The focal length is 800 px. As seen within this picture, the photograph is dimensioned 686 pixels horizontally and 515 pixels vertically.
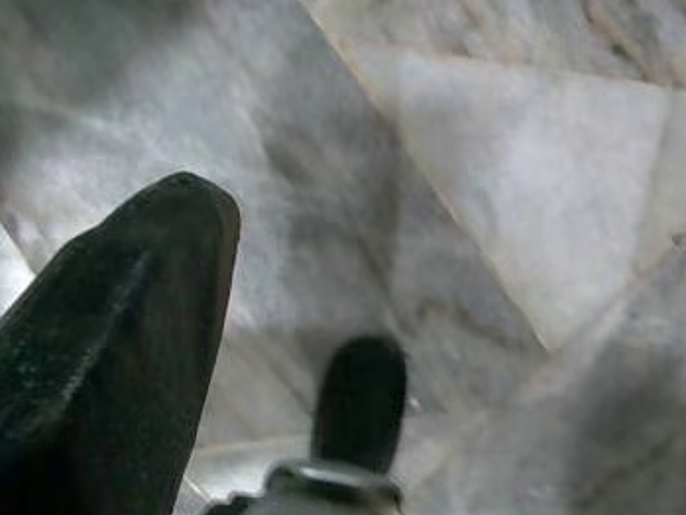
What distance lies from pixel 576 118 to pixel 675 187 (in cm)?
10.0

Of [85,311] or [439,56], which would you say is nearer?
[85,311]

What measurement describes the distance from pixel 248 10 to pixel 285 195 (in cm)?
15.7

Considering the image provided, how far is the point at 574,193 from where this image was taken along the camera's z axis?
0.644m

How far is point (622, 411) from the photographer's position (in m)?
0.647

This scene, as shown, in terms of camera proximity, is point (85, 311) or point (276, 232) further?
point (276, 232)

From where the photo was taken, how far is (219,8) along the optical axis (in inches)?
25.81

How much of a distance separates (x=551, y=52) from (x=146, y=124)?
340 millimetres

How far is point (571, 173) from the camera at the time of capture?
644mm

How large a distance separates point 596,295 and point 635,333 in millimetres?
45

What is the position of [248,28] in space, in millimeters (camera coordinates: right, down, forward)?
(-77, -189, 655)

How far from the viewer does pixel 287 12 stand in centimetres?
65.3

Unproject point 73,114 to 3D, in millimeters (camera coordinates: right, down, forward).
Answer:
(-218, -117, 665)

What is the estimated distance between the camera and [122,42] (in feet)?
2.167

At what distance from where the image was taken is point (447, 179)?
650mm

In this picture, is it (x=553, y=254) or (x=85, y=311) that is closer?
(x=85, y=311)

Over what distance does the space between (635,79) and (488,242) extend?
186 mm

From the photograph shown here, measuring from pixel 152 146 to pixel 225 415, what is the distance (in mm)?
226

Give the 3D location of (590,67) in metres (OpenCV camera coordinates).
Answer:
(0.208, -0.158, 0.641)

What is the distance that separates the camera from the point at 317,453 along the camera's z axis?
2.141ft

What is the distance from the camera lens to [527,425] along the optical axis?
0.653m
